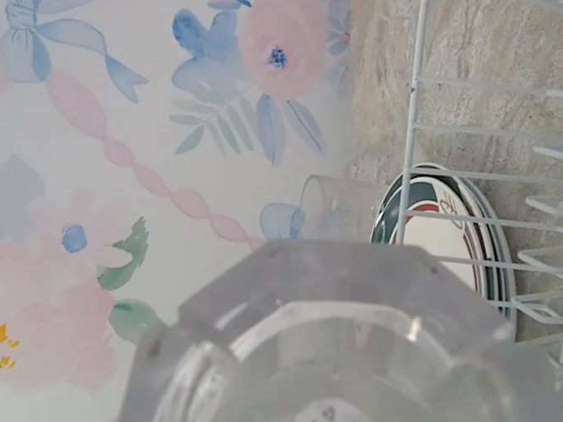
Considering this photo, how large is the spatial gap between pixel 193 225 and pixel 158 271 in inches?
2.61

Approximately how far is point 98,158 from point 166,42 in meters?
0.159

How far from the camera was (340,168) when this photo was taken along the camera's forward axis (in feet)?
2.535

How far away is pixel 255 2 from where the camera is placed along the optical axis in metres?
0.745

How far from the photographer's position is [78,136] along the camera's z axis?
67.8 centimetres

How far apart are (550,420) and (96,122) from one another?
0.672m

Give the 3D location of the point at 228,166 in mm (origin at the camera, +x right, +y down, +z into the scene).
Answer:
(-66, -53, 729)

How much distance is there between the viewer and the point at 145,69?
70.3 cm

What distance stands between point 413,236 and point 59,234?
0.404 metres

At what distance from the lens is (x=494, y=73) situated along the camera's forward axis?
432mm

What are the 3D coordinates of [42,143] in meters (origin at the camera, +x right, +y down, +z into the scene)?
(-0.269, -0.072, 0.667)

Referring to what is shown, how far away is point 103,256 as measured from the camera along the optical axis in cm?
67.9

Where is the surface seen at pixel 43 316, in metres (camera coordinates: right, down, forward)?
(-0.262, 0.110, 0.655)

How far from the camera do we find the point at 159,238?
2.294 ft

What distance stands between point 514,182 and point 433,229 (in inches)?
3.19

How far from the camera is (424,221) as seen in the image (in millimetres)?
479

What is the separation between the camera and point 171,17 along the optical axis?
0.715 meters
